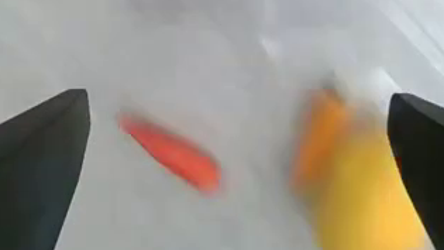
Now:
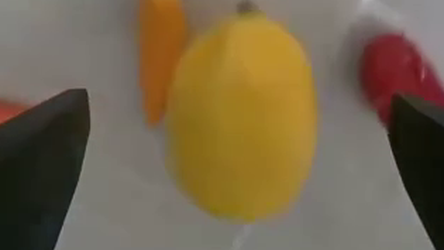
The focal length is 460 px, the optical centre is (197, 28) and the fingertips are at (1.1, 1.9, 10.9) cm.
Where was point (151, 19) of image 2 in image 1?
[322, 119]
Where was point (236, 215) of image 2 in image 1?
out of view
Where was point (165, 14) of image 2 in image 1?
[334, 119]
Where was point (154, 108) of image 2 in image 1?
[299, 178]
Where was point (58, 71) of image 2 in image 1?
[239, 137]
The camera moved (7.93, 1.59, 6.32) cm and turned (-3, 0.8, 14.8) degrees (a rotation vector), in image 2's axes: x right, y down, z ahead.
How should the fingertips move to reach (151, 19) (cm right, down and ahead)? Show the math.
Same point in image 1: (322, 119)
Lens distortion: small
Without the rotation = (322, 119) rotated by (3, -0.8, -14.8) degrees = (330, 61)
Parallax in x = 330 - 151 = 179 px
Pixels from centre = 330 - 197 = 133 px
Depth = (focal length * move right - pixels from centre * move ahead) / parallax = (460 * 7.93 - 133 * 6.32) / 179 = (3647.8 - 840.56) / 179 = 2807.24 / 179 = 15.7 cm
Right of the camera = (x - centre x) * depth / focal length = (151 - 197) * 15.7 / 460 = -1.6 cm
Down from the camera = (y - centre y) * depth / focal length = (19 - 28) * 15.7 / 460 = -0.3 cm
From the fingertips = (right, down, depth) - fingertips = (-1.6, -0.3, 15.7) - (1.1, 1.9, 10.9) = (-2.7, -2.2, 4.8) cm
Between the fingers? no
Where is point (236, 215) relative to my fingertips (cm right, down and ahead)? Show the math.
Same point in image 1: out of view, so can't triangulate
Estimated depth ≈ 13.7 cm
Right of the camera = (x - centre x) * depth / focal length = (236 - 197) * 13.7 / 460 = 1.2 cm
Down from the camera = (y - centre y) * depth / focal length = (215 - 28) * 13.7 / 460 = 5.6 cm
From the fingertips = (right, down, depth) - fingertips = (1.2, 5.6, 13.7) - (1.1, 1.9, 10.9) = (0.1, 3.7, 2.8) cm
Between the fingers? no
